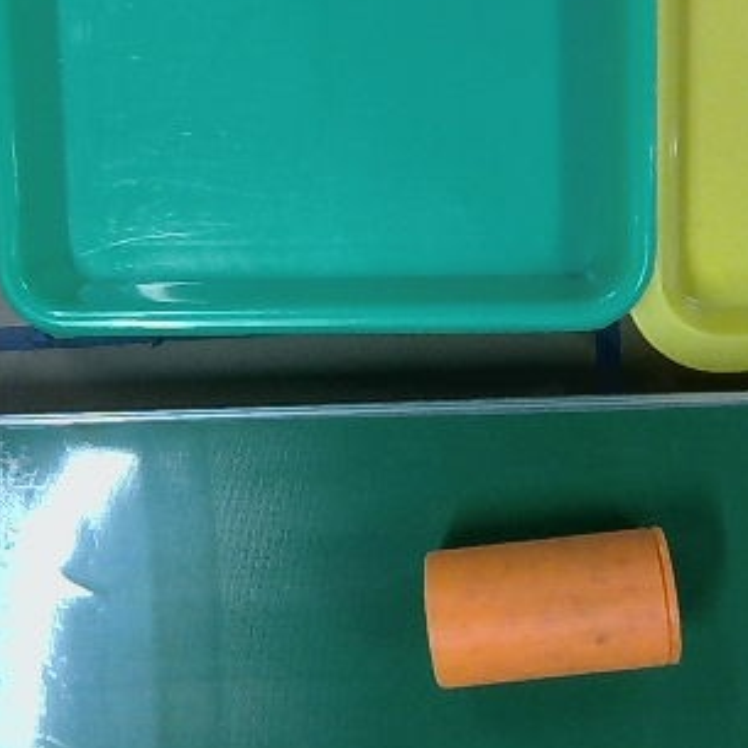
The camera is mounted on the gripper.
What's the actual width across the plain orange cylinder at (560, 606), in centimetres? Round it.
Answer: 4 cm
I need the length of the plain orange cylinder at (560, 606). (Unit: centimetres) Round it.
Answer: 8 cm
